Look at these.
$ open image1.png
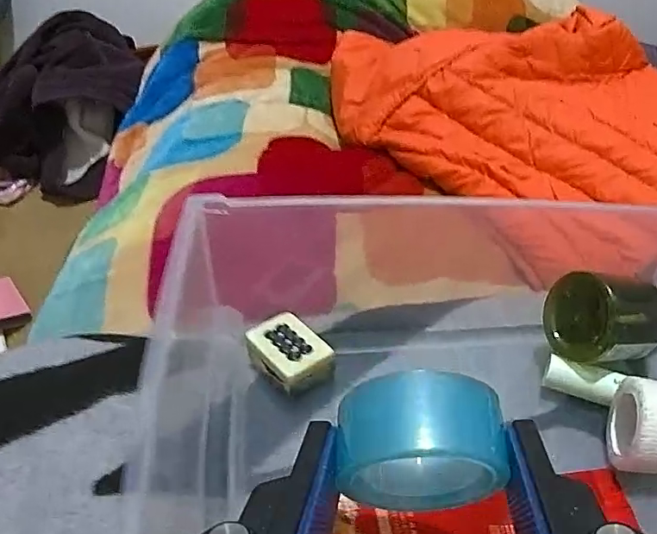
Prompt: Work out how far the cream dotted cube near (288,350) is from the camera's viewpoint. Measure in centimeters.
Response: 21.9 cm

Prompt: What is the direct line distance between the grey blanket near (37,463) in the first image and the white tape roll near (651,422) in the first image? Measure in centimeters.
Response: 24.7 cm

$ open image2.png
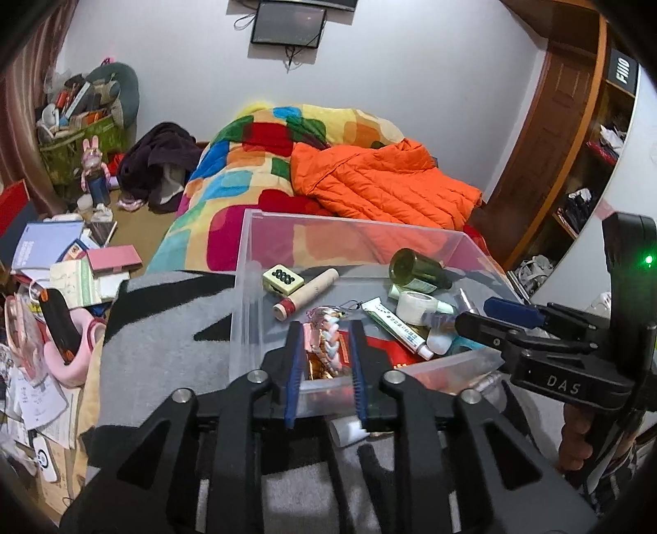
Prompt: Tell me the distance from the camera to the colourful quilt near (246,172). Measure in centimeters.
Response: 58.5 cm

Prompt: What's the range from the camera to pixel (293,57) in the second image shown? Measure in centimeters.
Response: 113.1 cm

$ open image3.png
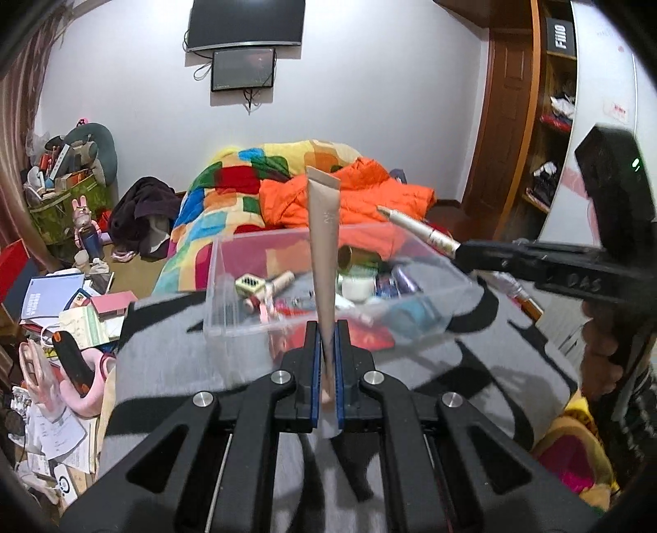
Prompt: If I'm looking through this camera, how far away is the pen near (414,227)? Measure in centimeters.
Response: 18.9 cm

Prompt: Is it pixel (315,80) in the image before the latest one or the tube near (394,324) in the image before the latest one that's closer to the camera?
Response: the tube near (394,324) in the image before the latest one

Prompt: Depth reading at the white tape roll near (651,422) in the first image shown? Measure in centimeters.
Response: 16.4 cm

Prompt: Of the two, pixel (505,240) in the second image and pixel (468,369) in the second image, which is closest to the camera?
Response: pixel (468,369) in the second image

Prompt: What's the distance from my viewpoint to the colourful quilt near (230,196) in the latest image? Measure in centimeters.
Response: 73.4 cm

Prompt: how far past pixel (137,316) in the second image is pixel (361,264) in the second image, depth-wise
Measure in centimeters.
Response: 9.5 cm

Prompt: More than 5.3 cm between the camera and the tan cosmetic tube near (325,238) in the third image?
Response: yes

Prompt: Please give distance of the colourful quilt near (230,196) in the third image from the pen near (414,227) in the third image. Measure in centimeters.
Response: 68.9 cm

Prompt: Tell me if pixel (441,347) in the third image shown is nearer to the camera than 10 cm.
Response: no

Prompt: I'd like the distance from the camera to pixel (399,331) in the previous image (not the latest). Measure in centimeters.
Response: 21.7 cm

